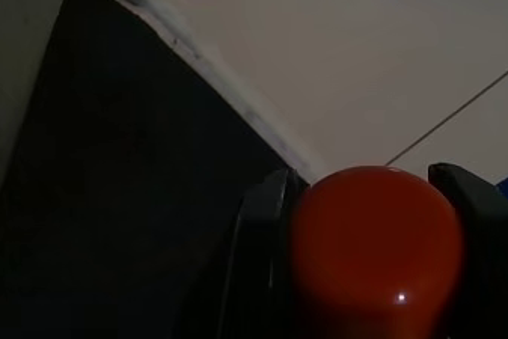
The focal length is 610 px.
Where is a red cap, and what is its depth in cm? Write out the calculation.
Position in the image: (376, 234)
Opposite edges: (296, 285), (455, 285)
Apparent size = 455 - 296 = 159 px
Real size ≈ 2.1 cm
Distance from the camera = focal length × real size / apparent size = 610 × 2.1 / 159 = 8.1 cm
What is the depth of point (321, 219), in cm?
8.4
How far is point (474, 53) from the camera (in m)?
0.65
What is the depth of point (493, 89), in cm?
67.1
